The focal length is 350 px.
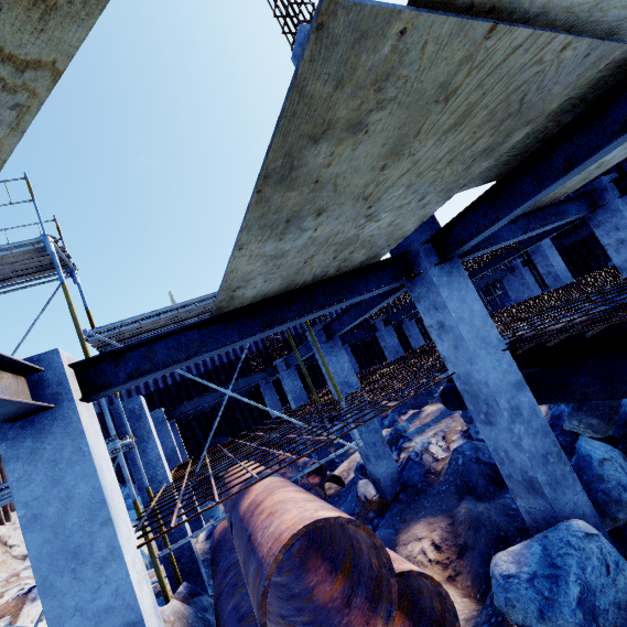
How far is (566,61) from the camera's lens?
2.10m

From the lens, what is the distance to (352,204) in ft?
9.01

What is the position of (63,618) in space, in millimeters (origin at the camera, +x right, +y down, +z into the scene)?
(-1968, 2401, 2832)

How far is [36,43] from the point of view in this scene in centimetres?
94

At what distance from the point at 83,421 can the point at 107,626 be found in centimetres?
165

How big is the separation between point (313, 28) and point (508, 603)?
219 inches

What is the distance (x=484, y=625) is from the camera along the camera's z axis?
445 cm

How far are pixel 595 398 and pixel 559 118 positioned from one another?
461cm

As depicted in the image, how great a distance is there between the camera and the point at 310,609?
414 centimetres

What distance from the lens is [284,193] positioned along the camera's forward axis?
217cm

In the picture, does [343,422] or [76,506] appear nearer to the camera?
[76,506]

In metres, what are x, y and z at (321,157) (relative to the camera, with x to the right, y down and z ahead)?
(0.05, -0.88, 1.97)

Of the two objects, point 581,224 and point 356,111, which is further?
point 581,224

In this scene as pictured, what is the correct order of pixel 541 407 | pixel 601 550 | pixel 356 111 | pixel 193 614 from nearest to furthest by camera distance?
pixel 356 111 < pixel 601 550 < pixel 193 614 < pixel 541 407

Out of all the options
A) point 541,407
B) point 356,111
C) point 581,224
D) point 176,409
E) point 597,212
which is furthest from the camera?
point 581,224

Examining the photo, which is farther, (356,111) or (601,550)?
(601,550)

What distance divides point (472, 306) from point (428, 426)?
324 inches

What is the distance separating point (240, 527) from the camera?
188 inches

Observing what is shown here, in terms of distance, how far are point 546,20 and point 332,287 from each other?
3308mm

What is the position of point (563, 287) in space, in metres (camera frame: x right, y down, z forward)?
(8.86, -0.95, 12.34)

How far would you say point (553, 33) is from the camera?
5.90 ft

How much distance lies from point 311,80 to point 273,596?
17.8 ft

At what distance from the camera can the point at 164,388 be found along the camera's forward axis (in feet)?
70.8
